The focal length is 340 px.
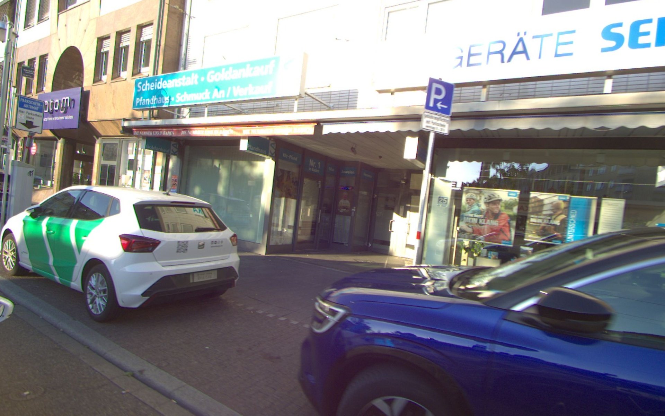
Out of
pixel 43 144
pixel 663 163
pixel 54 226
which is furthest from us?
pixel 43 144

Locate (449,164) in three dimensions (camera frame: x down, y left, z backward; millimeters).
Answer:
(-1008, -2261, -6722)

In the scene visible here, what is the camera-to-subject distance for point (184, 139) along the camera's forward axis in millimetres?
10692

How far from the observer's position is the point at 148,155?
12.3 meters

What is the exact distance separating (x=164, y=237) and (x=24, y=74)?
18.9m

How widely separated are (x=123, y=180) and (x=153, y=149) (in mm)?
3669

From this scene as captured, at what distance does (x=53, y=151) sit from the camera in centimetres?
1883

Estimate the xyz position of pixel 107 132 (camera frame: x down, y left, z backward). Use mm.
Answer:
(-3114, 8671, -13083)

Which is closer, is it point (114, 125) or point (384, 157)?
point (384, 157)

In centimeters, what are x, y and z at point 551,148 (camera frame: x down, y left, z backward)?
(-112, -368, -578)

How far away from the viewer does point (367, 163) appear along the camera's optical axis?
11.2 m

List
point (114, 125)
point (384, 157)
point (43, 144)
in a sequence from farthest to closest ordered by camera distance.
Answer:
point (43, 144) > point (114, 125) > point (384, 157)

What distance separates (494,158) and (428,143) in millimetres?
2107

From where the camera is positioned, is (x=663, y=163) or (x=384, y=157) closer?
(x=663, y=163)

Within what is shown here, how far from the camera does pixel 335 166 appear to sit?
11.4m

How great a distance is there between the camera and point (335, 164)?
37.5ft

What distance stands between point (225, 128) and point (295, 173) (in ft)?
8.04

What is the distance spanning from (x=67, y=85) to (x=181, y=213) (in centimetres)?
1624

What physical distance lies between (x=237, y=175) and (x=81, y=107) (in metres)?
8.01

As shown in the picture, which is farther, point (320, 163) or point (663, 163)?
point (320, 163)

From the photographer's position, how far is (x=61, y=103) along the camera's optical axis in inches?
528

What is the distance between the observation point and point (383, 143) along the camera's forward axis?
7.87m

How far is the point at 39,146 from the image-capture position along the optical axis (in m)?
18.8
